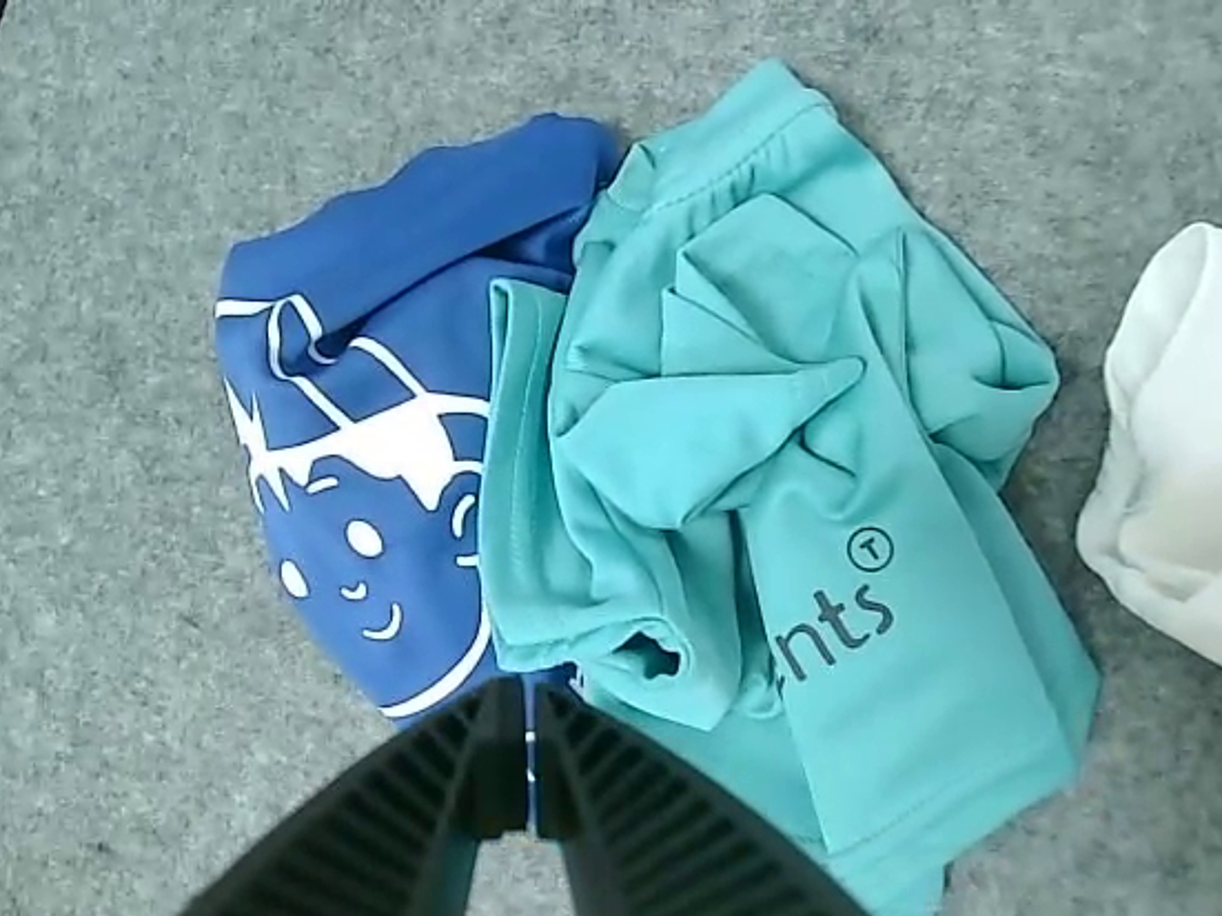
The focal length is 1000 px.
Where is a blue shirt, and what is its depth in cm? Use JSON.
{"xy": [355, 486], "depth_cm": 26.5}
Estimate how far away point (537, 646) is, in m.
0.251
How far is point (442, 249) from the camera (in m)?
0.275
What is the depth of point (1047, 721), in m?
0.247
